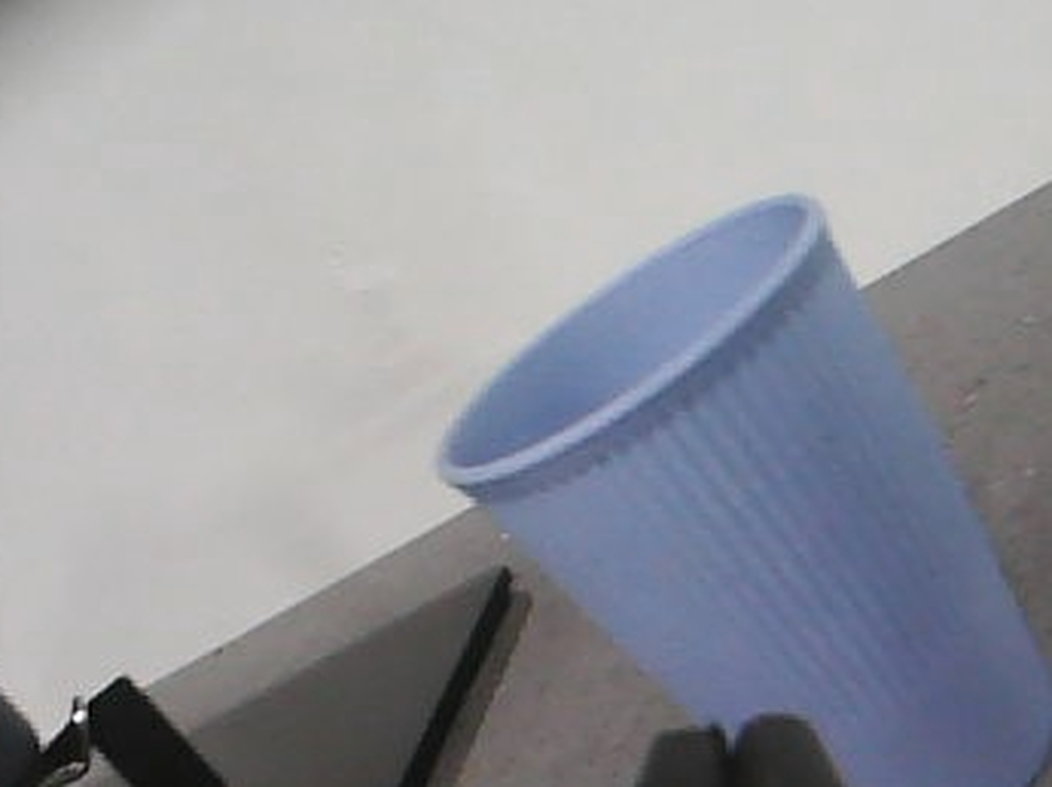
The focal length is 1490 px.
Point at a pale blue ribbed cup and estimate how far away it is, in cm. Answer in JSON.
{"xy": [712, 446], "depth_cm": 22.9}
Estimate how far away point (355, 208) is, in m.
0.590
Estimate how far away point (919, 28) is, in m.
0.540
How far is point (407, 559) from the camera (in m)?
0.625
